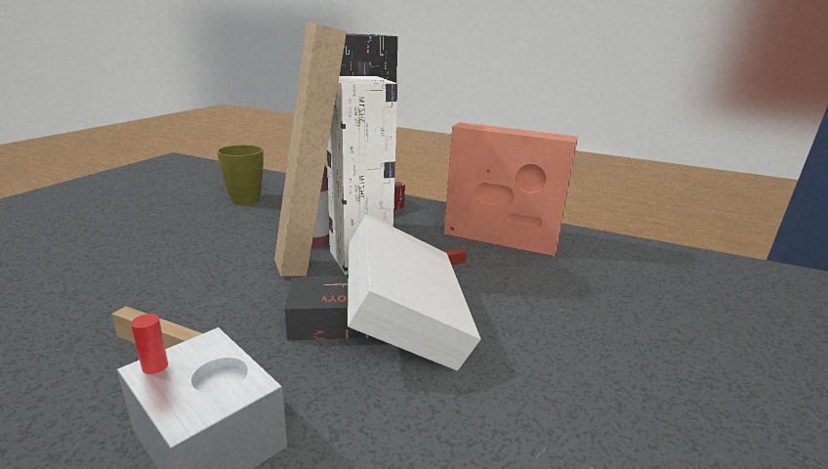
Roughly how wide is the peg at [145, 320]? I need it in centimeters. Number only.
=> 1.5
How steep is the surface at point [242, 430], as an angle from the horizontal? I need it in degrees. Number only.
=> 90
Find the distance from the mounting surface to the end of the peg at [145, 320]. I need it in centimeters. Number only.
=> 3.5
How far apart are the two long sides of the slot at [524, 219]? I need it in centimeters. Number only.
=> 1.2
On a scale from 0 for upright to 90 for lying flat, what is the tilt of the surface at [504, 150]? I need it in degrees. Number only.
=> 0
